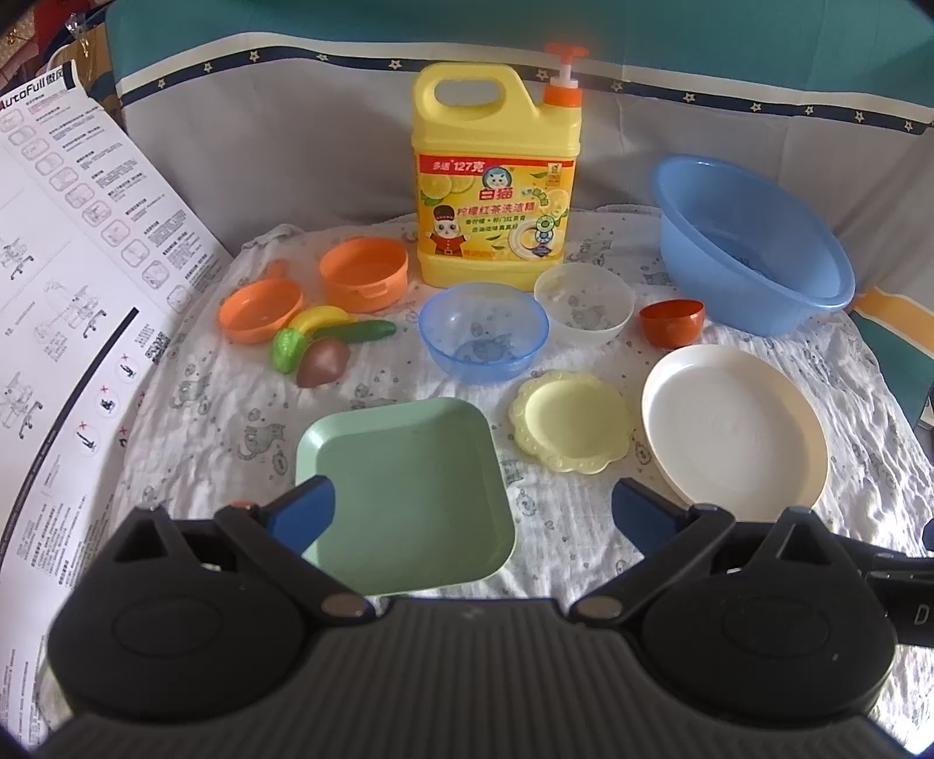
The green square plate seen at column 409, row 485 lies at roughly 0.29 m from the camera.
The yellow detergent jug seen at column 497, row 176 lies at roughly 0.35 m from the camera.
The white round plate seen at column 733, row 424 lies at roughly 0.33 m from the camera.
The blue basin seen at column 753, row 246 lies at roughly 0.50 m from the camera.
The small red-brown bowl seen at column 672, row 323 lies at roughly 0.36 m from the camera.
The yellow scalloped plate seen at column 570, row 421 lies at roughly 0.33 m from the camera.
